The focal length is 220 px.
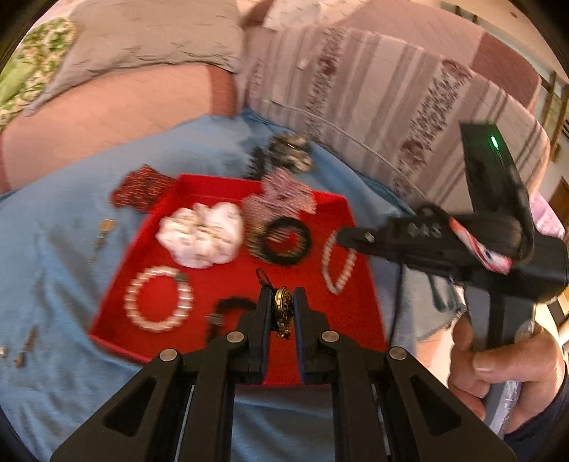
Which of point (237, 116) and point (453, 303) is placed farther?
point (237, 116)

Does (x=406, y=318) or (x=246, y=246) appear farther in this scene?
(x=246, y=246)

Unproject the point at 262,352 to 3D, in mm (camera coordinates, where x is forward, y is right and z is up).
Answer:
(74, -7, -43)

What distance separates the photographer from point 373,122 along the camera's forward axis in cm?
37.1

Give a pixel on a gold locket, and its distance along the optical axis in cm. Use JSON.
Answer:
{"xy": [283, 309], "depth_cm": 11.1}

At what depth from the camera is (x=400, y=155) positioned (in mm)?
355

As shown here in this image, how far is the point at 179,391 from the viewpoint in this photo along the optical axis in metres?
0.06

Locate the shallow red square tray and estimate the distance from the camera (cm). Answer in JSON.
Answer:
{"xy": [341, 213], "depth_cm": 29.6}

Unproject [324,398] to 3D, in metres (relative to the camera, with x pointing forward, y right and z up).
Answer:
(0.143, 0.034, -0.134)

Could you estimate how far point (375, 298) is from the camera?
0.593ft

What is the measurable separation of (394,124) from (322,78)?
0.20m

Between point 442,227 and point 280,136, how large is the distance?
371 mm

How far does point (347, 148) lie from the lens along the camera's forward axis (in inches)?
17.55

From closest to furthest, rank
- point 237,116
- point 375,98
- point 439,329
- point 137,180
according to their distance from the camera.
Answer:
1. point 439,329
2. point 137,180
3. point 375,98
4. point 237,116

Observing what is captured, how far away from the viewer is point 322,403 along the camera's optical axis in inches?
5.47

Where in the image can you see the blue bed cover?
(64, 256)

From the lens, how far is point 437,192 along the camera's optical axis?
0.32 metres

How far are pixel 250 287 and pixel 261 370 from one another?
0.472 ft

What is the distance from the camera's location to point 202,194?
0.29m
